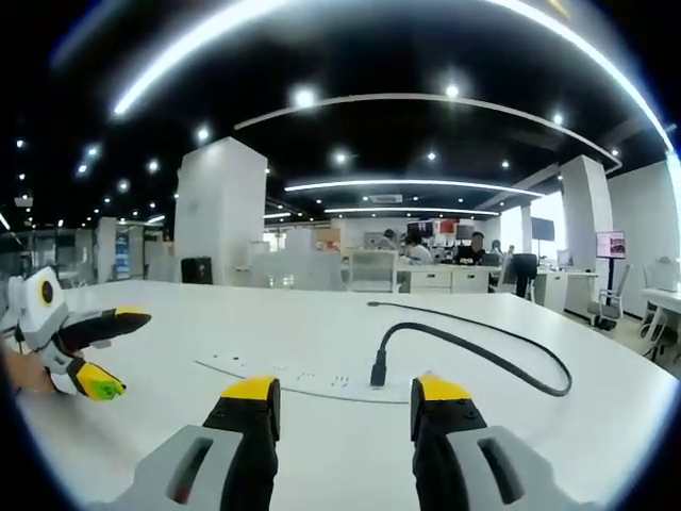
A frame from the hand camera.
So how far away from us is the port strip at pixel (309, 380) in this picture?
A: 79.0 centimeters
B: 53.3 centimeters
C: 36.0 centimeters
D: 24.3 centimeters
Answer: D
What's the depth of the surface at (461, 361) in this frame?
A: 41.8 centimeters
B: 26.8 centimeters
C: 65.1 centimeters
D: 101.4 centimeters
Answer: B
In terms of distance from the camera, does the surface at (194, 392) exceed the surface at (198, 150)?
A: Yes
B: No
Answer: B
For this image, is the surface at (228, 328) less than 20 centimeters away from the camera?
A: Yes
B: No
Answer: B
